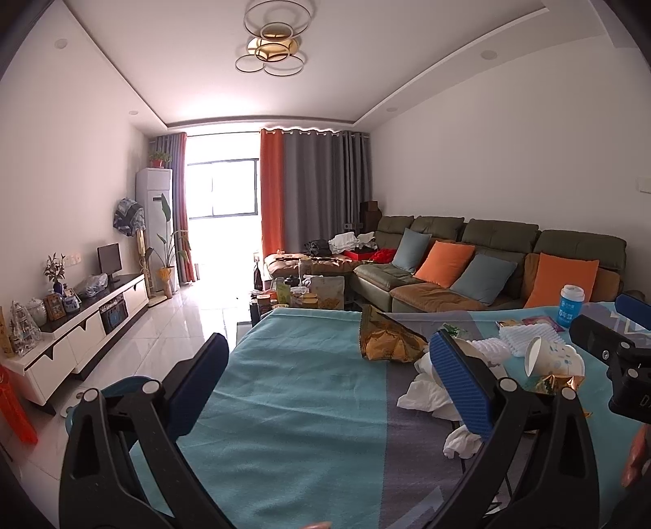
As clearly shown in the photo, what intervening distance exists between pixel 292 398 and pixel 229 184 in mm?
3890

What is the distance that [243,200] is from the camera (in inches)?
144.25

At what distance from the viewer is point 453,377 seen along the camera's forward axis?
0.08 m

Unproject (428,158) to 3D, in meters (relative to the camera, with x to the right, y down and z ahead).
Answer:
(1.160, -1.217, 2.623)

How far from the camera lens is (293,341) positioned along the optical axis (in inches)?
13.88

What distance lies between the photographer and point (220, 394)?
22.4cm

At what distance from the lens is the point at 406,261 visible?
7.645ft

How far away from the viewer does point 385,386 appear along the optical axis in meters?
0.24

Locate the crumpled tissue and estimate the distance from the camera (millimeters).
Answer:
(427,397), 204 millimeters

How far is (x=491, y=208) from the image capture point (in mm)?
1860

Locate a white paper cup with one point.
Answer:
(472, 350)

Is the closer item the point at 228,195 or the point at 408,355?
the point at 408,355

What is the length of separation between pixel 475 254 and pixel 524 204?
61.8 cm

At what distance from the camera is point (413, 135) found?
279.5cm

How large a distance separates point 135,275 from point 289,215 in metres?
2.36

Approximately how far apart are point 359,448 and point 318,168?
3944mm

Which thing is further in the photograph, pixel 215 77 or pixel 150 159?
pixel 150 159

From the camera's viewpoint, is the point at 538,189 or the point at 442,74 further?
the point at 442,74

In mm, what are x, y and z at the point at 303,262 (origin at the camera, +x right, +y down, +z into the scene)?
(-210, 3, 2000)
